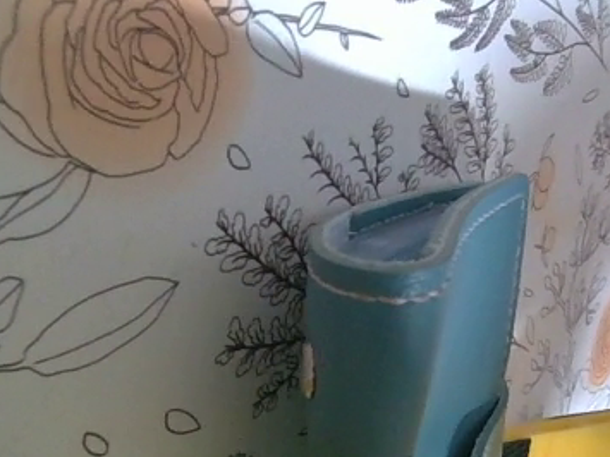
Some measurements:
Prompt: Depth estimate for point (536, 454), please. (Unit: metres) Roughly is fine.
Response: 0.15 m

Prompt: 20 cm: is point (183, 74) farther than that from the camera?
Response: No

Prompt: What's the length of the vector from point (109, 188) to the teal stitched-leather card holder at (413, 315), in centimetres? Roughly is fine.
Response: 4 cm

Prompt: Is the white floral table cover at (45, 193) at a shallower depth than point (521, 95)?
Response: Yes

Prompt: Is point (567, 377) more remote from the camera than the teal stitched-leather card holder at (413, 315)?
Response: Yes

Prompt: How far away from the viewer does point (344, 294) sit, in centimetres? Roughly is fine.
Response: 7 cm

